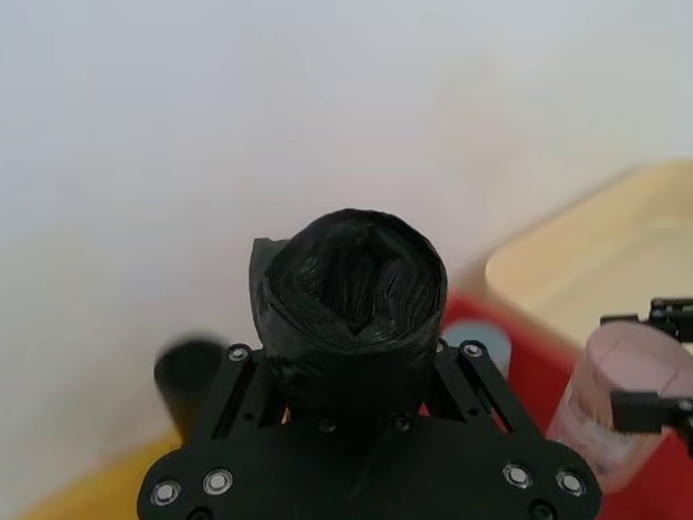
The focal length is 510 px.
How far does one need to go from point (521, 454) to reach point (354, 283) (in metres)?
0.056

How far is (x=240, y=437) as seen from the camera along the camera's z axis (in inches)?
4.69

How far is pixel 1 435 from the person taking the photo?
261 millimetres

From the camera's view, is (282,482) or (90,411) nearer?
(282,482)

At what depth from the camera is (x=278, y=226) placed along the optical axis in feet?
1.062

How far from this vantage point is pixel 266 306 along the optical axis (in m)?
0.126

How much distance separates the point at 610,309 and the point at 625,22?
0.868ft

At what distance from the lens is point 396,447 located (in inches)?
4.50

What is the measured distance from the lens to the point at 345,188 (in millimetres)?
347

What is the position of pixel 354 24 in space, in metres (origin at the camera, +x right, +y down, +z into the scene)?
(0.005, -0.139, 0.300)

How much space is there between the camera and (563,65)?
434 millimetres

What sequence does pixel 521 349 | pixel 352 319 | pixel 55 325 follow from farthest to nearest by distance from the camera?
pixel 521 349, pixel 55 325, pixel 352 319

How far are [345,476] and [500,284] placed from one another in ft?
1.272

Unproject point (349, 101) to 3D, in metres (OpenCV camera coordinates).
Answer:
(0.002, -0.099, 0.319)

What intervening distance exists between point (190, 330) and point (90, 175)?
0.370 feet

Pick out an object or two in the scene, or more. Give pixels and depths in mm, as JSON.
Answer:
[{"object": "matte black garbage-bag roll", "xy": [349, 289], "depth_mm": 135}]

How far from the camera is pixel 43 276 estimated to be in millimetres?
244

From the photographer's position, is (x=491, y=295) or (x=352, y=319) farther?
(x=491, y=295)
